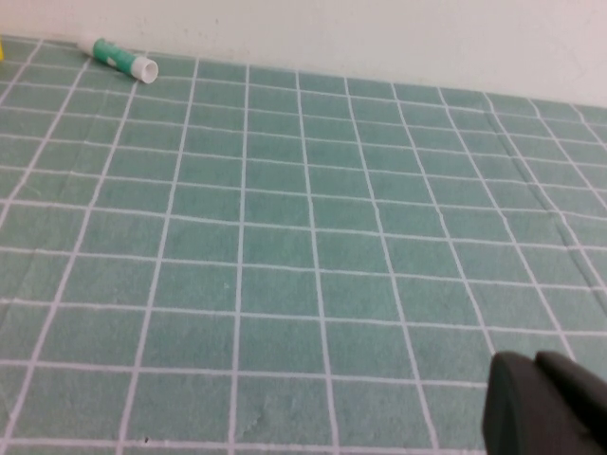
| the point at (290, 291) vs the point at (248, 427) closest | The point at (248, 427) |
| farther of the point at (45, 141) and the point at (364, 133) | The point at (364, 133) |
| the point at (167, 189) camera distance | 408 mm |
